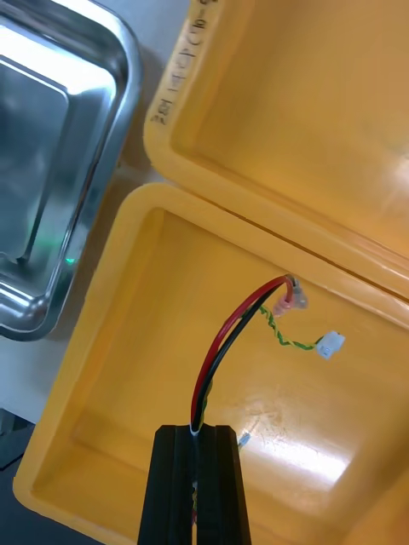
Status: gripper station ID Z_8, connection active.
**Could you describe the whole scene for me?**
Seen from above, yellow plastic bins sit side by side on a light surface, with a shiny metal tray at the upper left. A black gripper reaches in from the bottom, holding a bundle of colored wires with small connectors. One of the bins has handwriting on its rim.

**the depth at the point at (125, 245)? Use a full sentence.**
The point at (125, 245) has a depth from the camera of 21.2cm.

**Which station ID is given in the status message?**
The station ID is Z_8.

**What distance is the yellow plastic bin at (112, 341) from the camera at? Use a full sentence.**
As far as I can tell, the yellow plastic bin at (112, 341) is 30.9cm from the camera.

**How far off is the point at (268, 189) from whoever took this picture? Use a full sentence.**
As far as I can tell, the point at (268, 189) is 25.4cm from the camera.

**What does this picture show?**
A black gripper is holding a small bundle of red, black and green-yellow wires over a yellow plastic bin.

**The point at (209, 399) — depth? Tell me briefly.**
Measured from the camera, the point at (209, 399) is 31.4cm away.

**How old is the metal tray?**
Can't tell from the photo.

